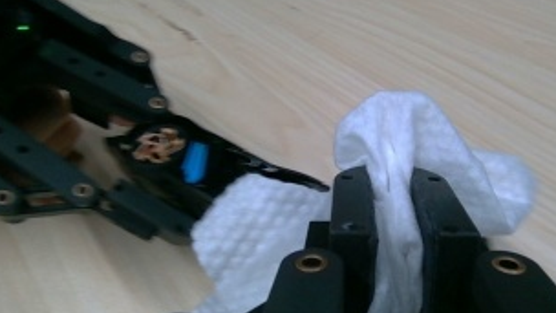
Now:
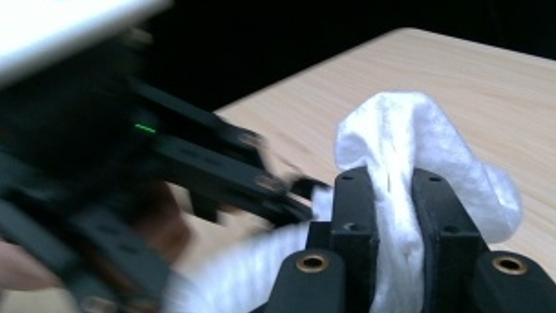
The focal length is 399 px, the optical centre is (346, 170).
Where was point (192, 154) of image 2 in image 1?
moved
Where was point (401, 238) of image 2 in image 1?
moved
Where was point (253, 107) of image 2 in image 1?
out of view
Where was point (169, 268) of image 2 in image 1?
moved
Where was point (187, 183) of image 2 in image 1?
moved
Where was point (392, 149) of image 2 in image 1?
moved
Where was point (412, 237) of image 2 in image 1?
moved
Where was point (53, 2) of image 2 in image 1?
out of view
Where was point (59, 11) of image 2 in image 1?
out of view
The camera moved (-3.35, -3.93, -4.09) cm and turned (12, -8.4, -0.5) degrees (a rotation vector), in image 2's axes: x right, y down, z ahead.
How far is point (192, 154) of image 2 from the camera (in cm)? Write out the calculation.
Same point in image 1: it moved, so can't triangulate
Depth by eye: about 15.6 cm
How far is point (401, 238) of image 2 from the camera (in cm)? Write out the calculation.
Same point in image 1: it moved, so can't triangulate
Depth by eye: about 8.5 cm
